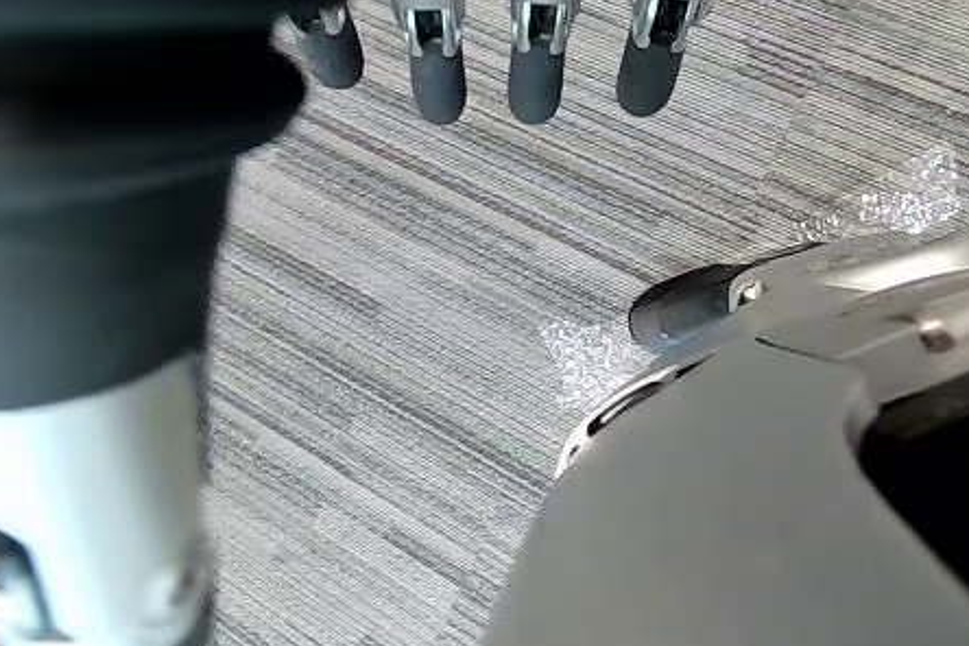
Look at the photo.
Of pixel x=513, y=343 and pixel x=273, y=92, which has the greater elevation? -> pixel x=273, y=92
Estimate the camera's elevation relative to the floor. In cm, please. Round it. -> 61 cm
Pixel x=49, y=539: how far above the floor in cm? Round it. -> 56 cm
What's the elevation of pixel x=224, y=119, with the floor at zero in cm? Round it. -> 56 cm
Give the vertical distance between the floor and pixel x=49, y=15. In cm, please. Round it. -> 57 cm
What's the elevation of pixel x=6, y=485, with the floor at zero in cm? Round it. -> 56 cm
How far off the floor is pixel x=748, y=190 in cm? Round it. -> 0 cm
